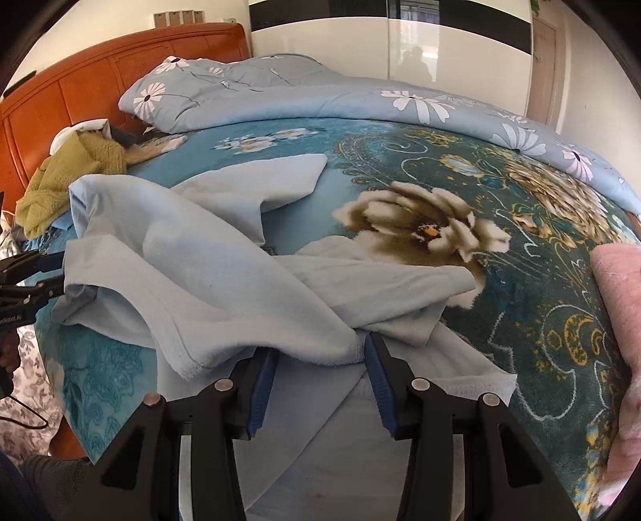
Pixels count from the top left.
**What's the range from the camera to the point at (258, 102)? (in centimeters) A rough figure will do.**
56 centimeters

**The point at (172, 126) — depth? (in centimeters) A rough figure will do.**
64 centimeters

**Which is nearer to the camera, would you say: the point at (383, 213) or the point at (226, 155)?**
The point at (383, 213)

**Compare the depth of the point at (257, 285) and the point at (306, 92). Which is farther?**
The point at (306, 92)

**How much is the distance from the point at (257, 285) to the point at (383, 213)? (in centimeters) A rough figure will do.**
14 centimeters

**Work out how far the point at (274, 97) is from the camera's viewpoint. (in centimeters) A rough figure will do.**
56 centimeters

**In three-dimensional space, how far apart are the point at (258, 102) and the point at (274, 97)? (in centimeters) A rough figure will do.**
5 centimeters

**How far off is the point at (226, 155) from the point at (172, 126)? (in centimeters) A rough figure will do.**
53 centimeters

